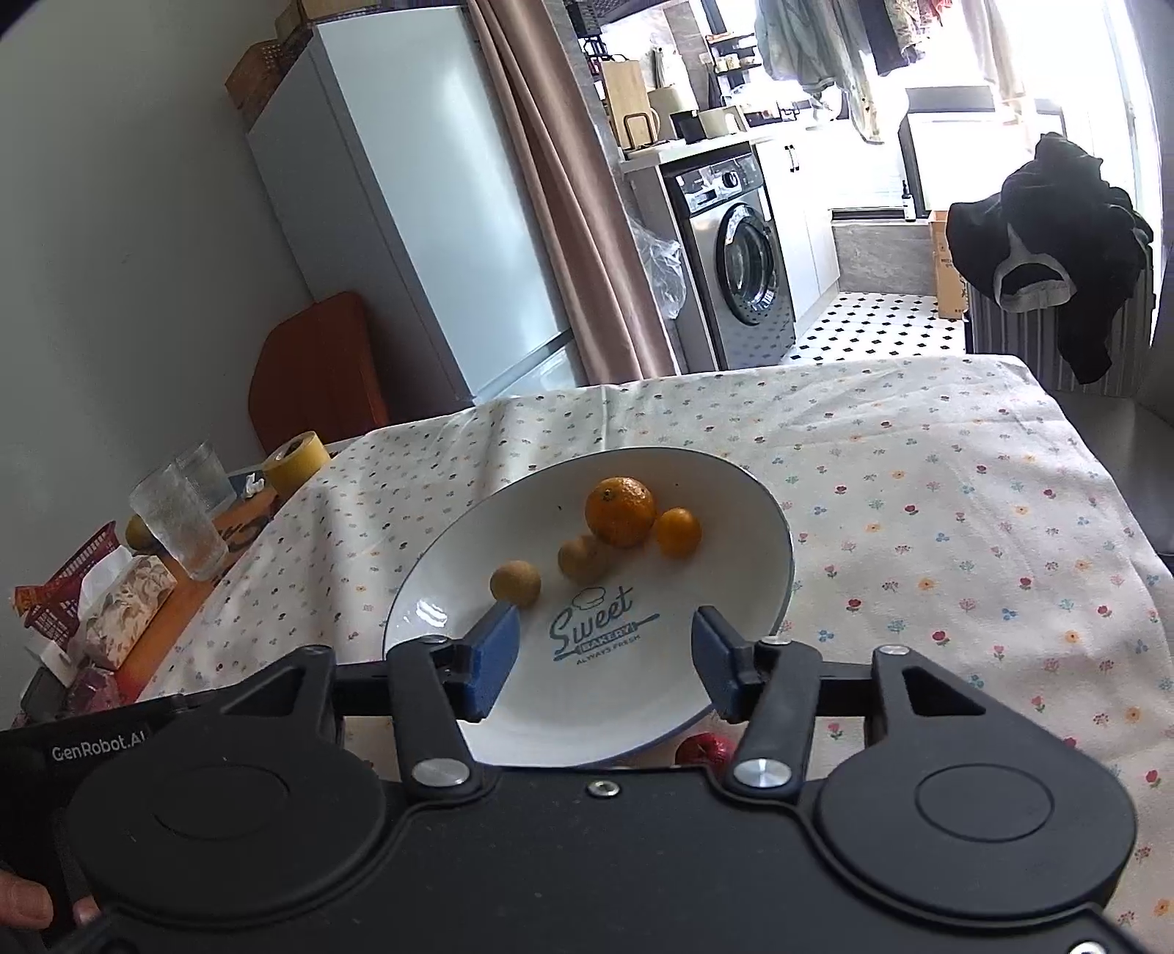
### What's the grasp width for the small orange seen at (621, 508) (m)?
0.038

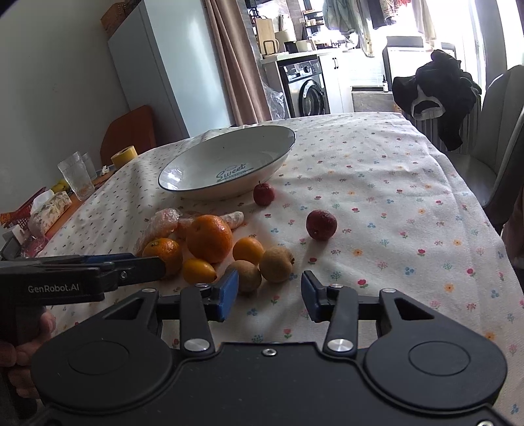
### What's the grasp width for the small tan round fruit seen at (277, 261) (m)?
0.026

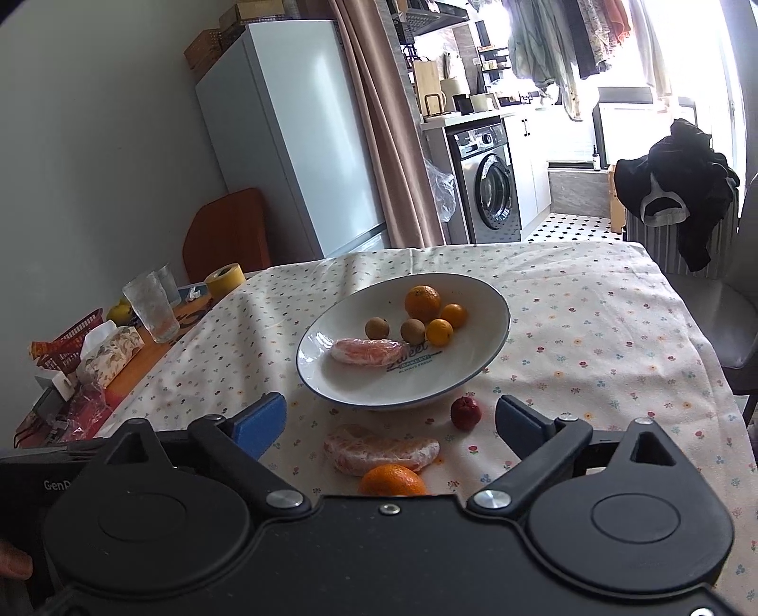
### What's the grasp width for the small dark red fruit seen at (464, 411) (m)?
0.023

